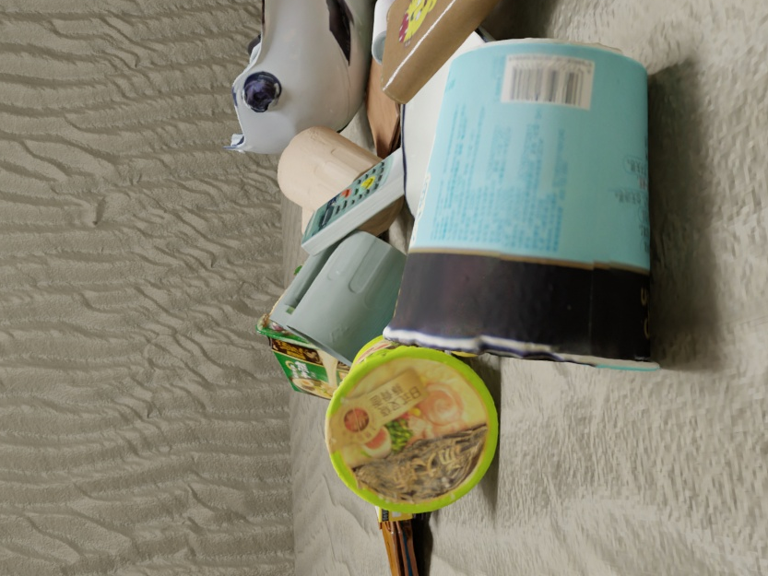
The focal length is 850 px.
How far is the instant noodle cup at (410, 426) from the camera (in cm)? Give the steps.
Edge pixels: (410, 346), (410, 515)
Physical size ~ 12.0 cm
Size in pixels = 515 - 346 = 169 px
Distance = focal length * physical size / size in pixels = 850 * 12.0 / 169 = 60.4 cm
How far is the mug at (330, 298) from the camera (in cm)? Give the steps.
Edge pixels: (378, 237), (312, 345)
Physical size ~ 11.3 cm
Size in pixels = sqrt((378 - 312)**2 + (345 - 237)**2) = 127 px
Distance = focal length * physical size / size in pixels = 850 * 11.3 / 127 = 75.6 cm
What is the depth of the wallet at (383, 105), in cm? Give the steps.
Edge pixels: (378, 61), (378, 156)
Physical size ~ 9.6 cm
Size in pixels = 156 - 61 = 95 px
Distance = focal length * physical size / size in pixels = 850 * 9.6 / 95 = 85.9 cm
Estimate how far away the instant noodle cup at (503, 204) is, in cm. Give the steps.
Edge pixels: (524, 39), (524, 359)
Physical size ~ 13.1 cm
Size in pixels = 359 - 39 = 320 px
Distance = focal length * physical size / size in pixels = 850 * 13.1 / 320 = 34.8 cm
